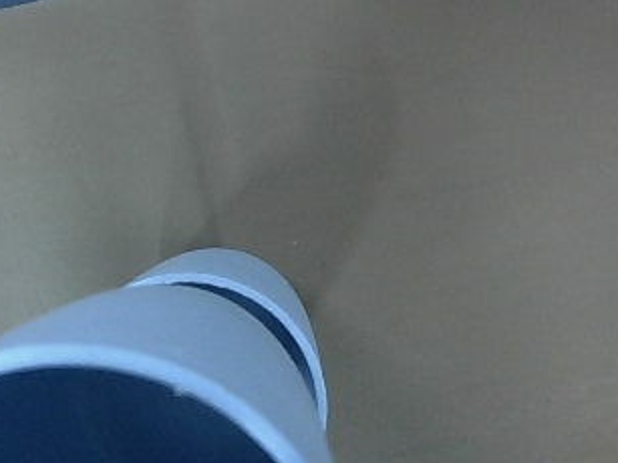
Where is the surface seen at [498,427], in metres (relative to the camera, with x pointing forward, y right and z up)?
(0.373, 0.074, -0.077)

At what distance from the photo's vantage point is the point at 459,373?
0.370 meters

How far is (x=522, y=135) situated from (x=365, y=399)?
119 millimetres

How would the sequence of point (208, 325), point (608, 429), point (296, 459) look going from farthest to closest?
point (608, 429)
point (208, 325)
point (296, 459)

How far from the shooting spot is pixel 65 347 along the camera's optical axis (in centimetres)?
12.8

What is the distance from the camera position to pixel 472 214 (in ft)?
1.180

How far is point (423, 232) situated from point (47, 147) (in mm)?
149

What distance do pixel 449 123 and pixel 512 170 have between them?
30mm

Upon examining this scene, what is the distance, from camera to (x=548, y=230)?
0.360 metres

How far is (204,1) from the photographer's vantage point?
0.347 m

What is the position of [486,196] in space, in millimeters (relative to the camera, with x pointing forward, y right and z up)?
(358, 68, 14)

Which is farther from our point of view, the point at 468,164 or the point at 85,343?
the point at 468,164

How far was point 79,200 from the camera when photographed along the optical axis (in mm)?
360

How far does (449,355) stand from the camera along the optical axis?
1.210 ft

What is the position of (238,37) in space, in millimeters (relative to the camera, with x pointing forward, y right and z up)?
(349, -27, 74)

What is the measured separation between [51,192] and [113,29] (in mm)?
68

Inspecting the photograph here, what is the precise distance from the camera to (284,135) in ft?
1.166

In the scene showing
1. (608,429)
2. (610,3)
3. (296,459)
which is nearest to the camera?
(296,459)

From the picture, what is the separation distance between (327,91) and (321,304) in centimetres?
8.3

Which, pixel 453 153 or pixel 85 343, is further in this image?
pixel 453 153

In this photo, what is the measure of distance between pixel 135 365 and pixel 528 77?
0.848ft

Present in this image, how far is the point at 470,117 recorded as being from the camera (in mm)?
354

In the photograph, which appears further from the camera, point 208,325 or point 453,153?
point 453,153
